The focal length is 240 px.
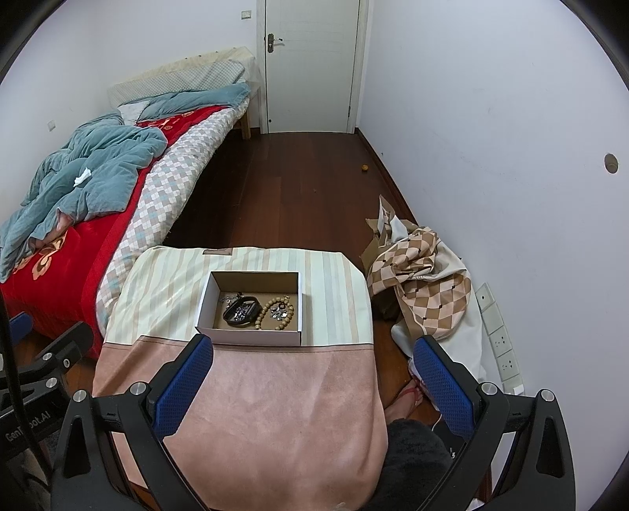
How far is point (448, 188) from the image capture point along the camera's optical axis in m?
0.886

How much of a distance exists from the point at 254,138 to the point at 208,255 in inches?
74.74

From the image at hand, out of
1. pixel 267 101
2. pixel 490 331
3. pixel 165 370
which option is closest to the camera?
pixel 165 370

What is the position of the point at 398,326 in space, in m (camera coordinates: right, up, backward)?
(0.312, -0.220, -0.836)

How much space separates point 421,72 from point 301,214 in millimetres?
1051

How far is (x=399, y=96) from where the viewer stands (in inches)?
45.31

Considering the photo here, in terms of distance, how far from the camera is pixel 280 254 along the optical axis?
1.813 feet

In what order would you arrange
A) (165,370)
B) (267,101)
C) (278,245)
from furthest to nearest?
(267,101) → (278,245) → (165,370)

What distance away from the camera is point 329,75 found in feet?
5.450

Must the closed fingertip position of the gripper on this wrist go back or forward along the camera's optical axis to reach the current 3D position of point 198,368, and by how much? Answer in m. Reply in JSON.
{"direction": "back", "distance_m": 0.038}

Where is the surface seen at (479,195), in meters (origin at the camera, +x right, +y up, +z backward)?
(0.595, 0.257, -0.697)

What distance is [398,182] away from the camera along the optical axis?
1.411m

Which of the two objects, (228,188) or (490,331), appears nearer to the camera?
(490,331)

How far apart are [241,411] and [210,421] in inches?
2.39

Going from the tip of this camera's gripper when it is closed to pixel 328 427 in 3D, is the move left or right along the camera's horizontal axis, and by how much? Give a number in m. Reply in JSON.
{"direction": "right", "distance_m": 0.024}

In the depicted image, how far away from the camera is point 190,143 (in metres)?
0.918

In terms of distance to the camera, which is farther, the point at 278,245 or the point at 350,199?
the point at 350,199

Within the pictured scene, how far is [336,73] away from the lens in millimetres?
1645

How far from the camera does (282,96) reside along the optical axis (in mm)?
1797

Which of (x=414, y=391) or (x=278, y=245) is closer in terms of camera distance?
(x=414, y=391)

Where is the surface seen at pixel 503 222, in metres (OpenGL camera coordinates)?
(0.607, 0.143, -0.592)

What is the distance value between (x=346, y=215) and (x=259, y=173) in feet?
2.380

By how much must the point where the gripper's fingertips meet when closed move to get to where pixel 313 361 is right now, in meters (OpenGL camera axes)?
(-0.001, -0.132, -0.278)

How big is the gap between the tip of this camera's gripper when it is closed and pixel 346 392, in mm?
307

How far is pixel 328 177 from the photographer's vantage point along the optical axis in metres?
1.585

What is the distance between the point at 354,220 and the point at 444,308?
75.9 centimetres

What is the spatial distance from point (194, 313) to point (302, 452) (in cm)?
33.6
